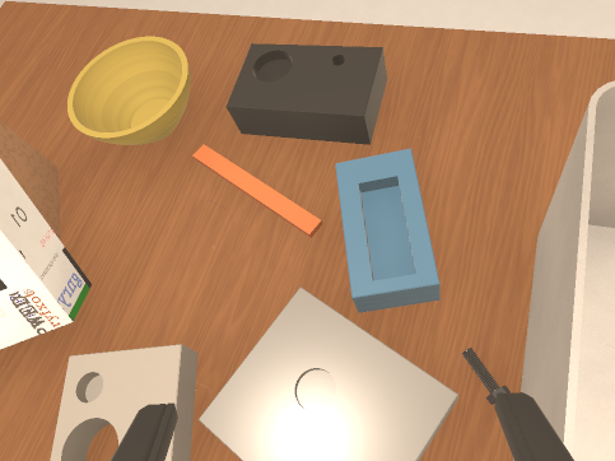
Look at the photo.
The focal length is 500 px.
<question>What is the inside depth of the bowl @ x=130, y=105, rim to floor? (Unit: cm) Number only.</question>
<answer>3.4</answer>
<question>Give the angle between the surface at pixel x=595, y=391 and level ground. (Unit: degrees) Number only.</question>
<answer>0</answer>
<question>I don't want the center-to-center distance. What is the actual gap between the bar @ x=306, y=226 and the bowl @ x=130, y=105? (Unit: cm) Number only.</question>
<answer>2.1</answer>
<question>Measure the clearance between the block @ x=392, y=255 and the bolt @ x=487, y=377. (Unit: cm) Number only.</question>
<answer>2.9</answer>
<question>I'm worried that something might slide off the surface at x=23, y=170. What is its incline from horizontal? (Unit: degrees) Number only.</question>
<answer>90</answer>
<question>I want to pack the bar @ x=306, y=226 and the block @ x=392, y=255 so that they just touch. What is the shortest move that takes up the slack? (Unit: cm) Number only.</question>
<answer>1.4</answer>
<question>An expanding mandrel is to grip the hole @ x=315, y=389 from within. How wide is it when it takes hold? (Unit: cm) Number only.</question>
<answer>2.0</answer>
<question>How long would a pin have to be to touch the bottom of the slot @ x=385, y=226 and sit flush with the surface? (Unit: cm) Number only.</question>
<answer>1.0</answer>
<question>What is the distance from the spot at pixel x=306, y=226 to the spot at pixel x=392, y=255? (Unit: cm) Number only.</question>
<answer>5.7</answer>
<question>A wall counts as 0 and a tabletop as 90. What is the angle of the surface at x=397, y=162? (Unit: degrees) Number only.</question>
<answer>90</answer>
